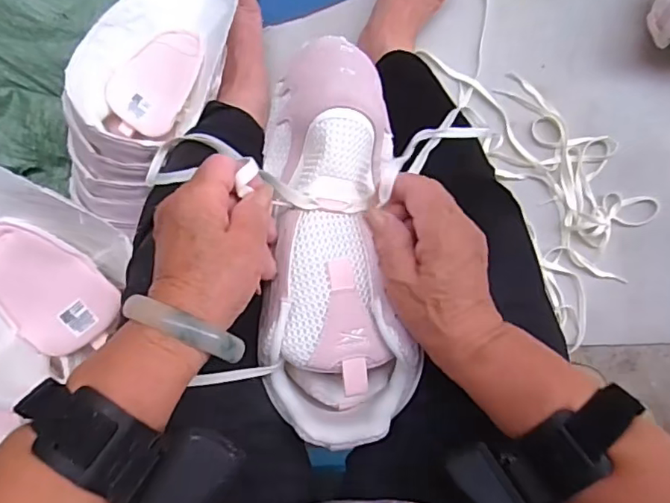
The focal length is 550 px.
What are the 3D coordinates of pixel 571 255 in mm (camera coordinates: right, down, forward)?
(313, 5, 729)

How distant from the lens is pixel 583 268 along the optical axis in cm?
73.1

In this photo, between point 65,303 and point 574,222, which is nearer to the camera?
point 65,303

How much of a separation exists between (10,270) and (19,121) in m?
0.333

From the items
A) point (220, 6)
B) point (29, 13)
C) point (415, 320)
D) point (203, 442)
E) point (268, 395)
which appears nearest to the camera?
point (203, 442)

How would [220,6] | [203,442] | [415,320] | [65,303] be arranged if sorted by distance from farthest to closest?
[220,6]
[65,303]
[415,320]
[203,442]

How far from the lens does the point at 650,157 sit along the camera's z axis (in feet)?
2.437

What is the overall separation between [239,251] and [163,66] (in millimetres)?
399

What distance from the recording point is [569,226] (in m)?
0.726

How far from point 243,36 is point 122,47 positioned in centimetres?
14.3

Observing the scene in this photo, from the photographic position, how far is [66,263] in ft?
1.491

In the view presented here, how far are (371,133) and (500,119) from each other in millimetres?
423

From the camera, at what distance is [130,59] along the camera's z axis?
0.601 metres

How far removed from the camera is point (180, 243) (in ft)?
0.947

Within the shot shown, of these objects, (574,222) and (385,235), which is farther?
(574,222)

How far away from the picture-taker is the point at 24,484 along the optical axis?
0.761 ft

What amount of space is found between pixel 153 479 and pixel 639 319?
2.368ft

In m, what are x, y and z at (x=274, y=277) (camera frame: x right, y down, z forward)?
(-0.038, 0.016, 0.341)

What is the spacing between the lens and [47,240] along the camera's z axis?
44.5cm

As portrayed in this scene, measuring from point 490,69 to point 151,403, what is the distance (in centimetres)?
63.2

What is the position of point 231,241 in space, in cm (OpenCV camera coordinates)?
(-5.5, -0.5, 29.2)

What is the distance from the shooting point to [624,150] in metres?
0.746
